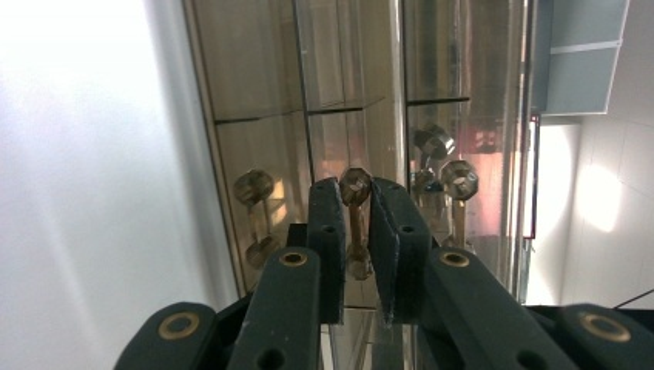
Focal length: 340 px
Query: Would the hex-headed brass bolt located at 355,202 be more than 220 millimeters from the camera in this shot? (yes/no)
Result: no
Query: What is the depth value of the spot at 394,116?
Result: 88 millimeters
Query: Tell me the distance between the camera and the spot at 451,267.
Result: 64 millimeters
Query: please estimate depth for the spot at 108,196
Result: 85 millimeters
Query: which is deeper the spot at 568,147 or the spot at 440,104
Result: the spot at 568,147
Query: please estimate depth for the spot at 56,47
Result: 74 millimeters
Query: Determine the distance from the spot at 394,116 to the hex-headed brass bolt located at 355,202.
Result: 27 millimeters
